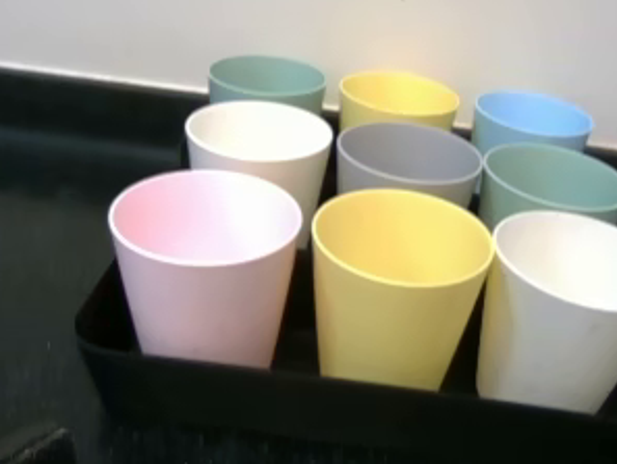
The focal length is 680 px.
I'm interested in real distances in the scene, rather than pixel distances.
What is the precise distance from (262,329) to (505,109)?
0.881 feet

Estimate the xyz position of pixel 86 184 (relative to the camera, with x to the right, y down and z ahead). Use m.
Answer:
(-0.156, -0.033, 0.493)

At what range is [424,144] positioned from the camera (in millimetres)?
384

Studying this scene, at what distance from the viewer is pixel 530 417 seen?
257 mm

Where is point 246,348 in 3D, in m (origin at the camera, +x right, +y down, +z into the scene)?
(-0.025, 0.049, 0.282)

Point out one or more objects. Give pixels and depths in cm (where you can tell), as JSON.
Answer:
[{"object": "cups", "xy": [397, 279]}, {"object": "tray", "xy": [377, 431], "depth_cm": 27.9}]

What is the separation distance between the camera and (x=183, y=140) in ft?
1.773

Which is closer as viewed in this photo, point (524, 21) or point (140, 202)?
point (140, 202)

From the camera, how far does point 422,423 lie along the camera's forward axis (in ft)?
0.886

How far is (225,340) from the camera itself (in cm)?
27.3

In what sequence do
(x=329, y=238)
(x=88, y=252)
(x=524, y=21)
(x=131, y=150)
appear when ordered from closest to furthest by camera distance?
1. (x=329, y=238)
2. (x=88, y=252)
3. (x=524, y=21)
4. (x=131, y=150)

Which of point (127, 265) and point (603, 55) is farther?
point (603, 55)

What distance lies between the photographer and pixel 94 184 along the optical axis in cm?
49.3

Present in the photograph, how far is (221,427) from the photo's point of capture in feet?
0.958

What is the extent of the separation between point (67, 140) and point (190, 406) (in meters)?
0.336

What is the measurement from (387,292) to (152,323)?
0.317ft

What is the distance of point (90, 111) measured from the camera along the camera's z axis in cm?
54.5

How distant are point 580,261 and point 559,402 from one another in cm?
6.6
